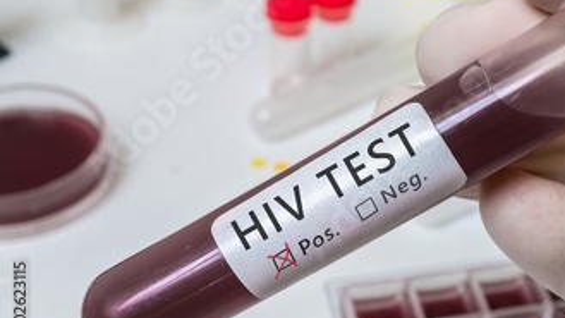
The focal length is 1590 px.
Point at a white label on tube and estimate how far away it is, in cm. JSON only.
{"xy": [339, 201], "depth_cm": 22.1}
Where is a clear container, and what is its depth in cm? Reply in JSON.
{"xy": [449, 315], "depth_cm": 28.9}
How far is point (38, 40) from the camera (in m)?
0.348
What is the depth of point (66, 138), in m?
0.316
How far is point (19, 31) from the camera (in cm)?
35.0
